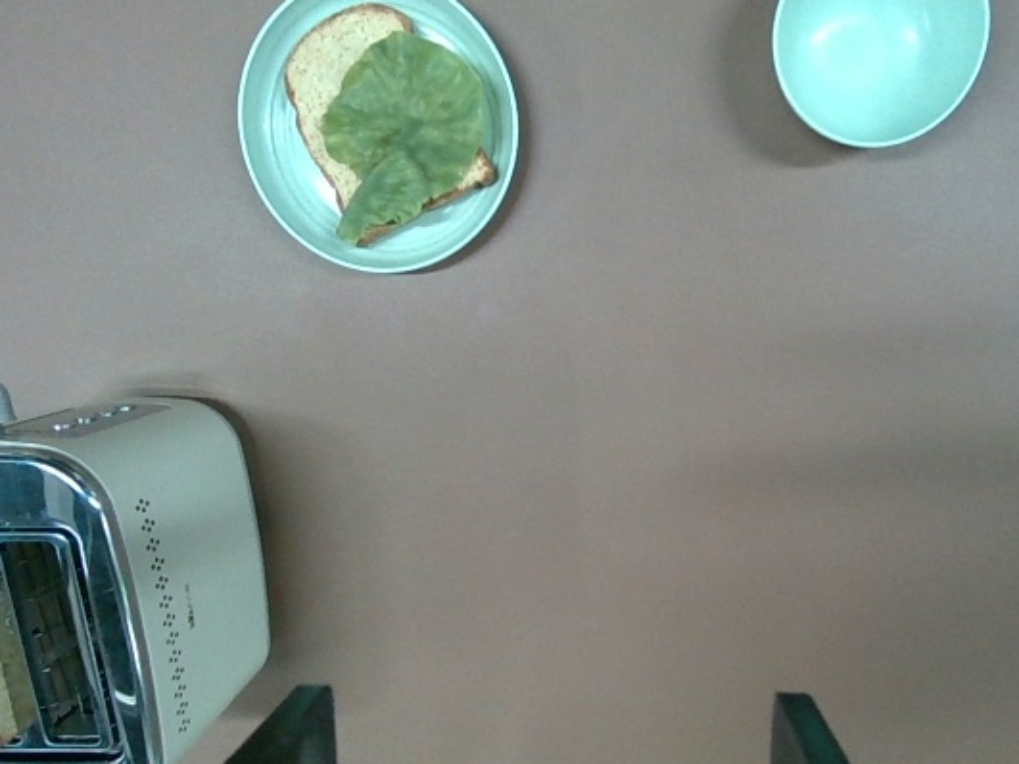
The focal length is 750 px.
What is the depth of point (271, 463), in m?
0.610
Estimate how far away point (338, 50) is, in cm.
50.9
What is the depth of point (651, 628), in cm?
63.3
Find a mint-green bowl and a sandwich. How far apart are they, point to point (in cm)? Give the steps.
Mint-green bowl: at (877, 60), depth ~ 51.3 cm
Sandwich: at (388, 106), depth ~ 50.9 cm
Offset across the image ~ 34.0 cm
Depth offset = 51.3 - 50.9 = 0.4 cm
Total distance = sqrt(offset across the image**2 + depth offset**2) = sqrt(34.0**2 + 0.4**2) = 34.0 cm
